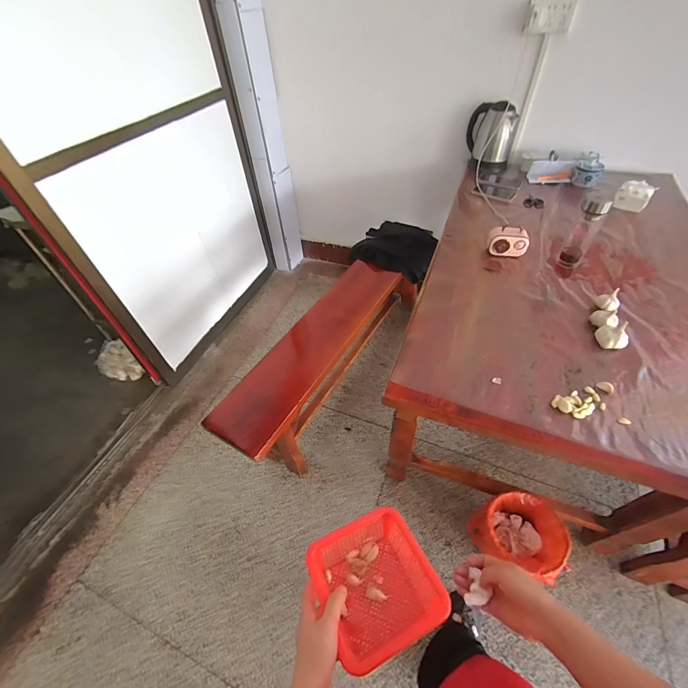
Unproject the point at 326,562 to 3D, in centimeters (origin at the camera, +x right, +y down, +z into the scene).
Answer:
(-2.3, 29.7, 44.9)

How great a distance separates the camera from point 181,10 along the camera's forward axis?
1212mm

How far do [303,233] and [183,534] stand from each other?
6.079 ft

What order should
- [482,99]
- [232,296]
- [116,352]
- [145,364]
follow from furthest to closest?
1. [232,296]
2. [116,352]
3. [145,364]
4. [482,99]

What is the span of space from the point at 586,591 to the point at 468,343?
3.012ft

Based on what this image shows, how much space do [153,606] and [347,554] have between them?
993 millimetres

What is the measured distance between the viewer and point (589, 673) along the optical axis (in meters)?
0.347

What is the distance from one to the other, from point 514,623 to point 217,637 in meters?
0.983

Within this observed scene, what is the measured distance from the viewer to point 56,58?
937 millimetres

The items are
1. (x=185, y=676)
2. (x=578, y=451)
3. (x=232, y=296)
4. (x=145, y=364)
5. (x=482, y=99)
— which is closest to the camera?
(x=578, y=451)

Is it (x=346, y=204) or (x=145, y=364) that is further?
(x=346, y=204)

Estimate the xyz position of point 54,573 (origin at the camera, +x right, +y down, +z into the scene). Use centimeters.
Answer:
(-98.2, 77.9, 111.8)

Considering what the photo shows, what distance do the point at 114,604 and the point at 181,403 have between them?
2.531 ft

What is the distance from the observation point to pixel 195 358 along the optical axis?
177.4 cm

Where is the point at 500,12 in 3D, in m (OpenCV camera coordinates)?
(0.557, -1.179, 1.174)

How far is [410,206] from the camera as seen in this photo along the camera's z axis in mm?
1800

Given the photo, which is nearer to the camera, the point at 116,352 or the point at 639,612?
the point at 639,612

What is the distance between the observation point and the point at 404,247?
171.1cm

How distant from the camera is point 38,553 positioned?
1154 millimetres

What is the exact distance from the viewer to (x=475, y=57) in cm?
129.0

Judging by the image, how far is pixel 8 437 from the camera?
1.528 m

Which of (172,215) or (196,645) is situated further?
(172,215)

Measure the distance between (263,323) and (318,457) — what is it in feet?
3.044
